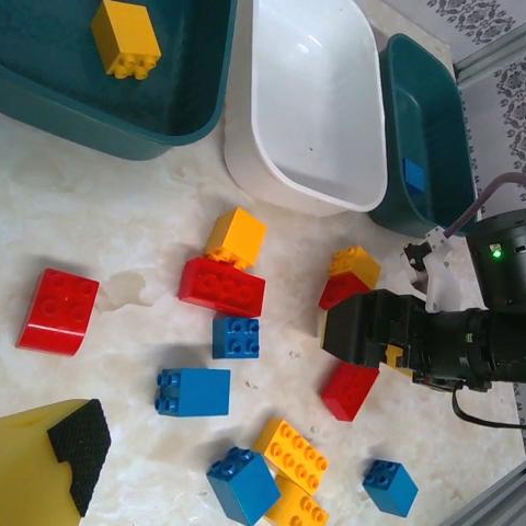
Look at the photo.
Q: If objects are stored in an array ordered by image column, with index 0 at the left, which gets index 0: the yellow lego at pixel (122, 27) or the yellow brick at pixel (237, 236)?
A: the yellow lego
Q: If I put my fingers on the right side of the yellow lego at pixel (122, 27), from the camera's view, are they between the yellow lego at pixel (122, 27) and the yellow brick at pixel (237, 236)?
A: yes
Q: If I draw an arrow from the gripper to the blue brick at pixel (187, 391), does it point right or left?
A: left
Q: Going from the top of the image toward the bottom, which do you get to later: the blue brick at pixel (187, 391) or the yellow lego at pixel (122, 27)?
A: the blue brick
